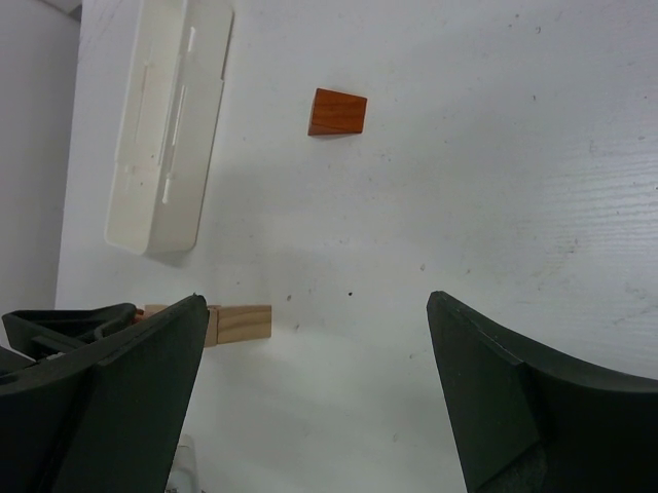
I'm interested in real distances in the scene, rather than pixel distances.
the spot at (x=110, y=138) ↔ the spot at (x=549, y=172) distance = 59.5 cm
the spot at (x=110, y=138) camera range = 60.0 cm
camera-to-spot at (x=636, y=129) distance = 21.8 cm
depth reading for the spot at (x=576, y=371) = 7.5 cm
depth of the spot at (x=334, y=462) = 31.9 cm
real distance the spot at (x=334, y=462) to the spot at (x=576, y=371) = 28.8 cm
the spot at (x=418, y=241) distance from the spot at (x=457, y=126) = 8.4 cm
